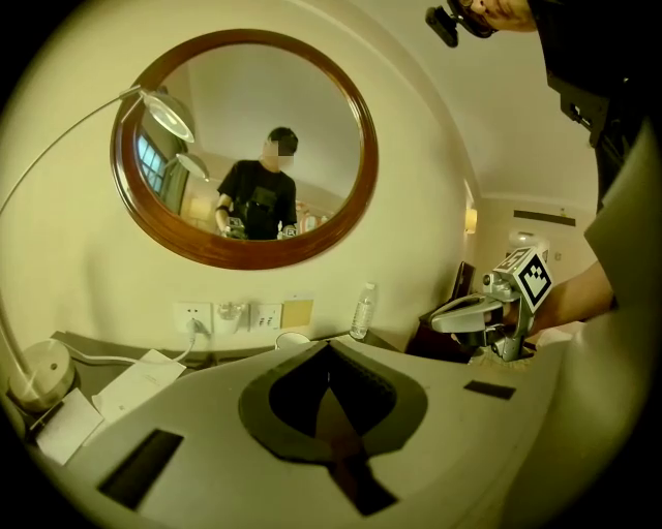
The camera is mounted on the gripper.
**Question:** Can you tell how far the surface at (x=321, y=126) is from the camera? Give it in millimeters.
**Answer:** 390 millimeters

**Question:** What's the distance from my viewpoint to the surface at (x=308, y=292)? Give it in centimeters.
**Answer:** 48.7 centimeters

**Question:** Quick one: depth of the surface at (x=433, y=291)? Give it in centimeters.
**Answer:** 121.0 centimeters

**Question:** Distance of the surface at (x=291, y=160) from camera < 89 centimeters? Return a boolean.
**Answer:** true

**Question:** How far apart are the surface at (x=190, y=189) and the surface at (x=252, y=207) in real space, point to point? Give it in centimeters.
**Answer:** 15.1 centimeters

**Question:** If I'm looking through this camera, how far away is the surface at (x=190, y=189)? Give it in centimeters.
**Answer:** 26.3 centimeters

